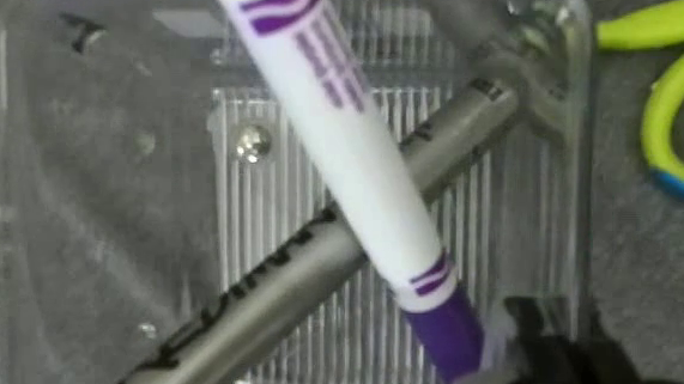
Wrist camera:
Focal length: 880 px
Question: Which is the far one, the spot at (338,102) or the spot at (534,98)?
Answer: the spot at (534,98)

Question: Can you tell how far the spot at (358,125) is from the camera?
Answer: 14.0 cm

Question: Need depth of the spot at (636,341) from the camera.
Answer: 25.0 cm

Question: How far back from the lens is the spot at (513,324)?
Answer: 15.7 cm

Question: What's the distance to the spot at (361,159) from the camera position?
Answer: 14.5 cm

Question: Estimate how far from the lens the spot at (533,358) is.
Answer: 14.0 cm

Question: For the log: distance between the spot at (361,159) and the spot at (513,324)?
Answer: 4.3 cm

